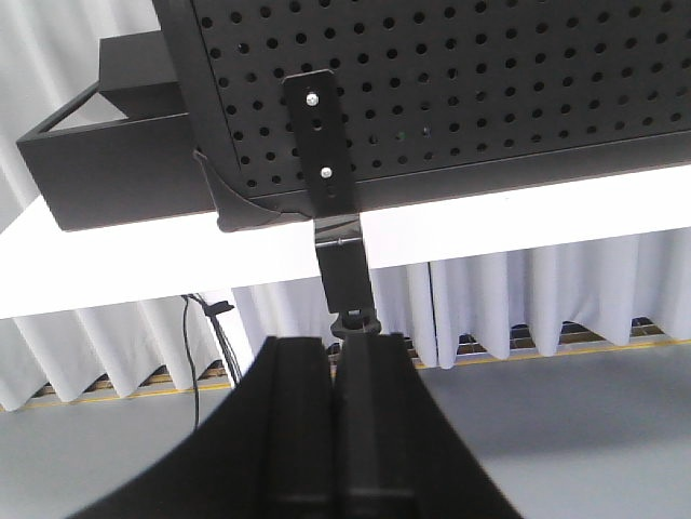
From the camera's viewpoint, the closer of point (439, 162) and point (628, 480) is point (439, 162).
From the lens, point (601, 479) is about 105 centimeters away.
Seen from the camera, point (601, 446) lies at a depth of 111 centimeters.
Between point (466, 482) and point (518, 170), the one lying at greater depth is point (518, 170).
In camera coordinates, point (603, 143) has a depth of 33 centimeters.
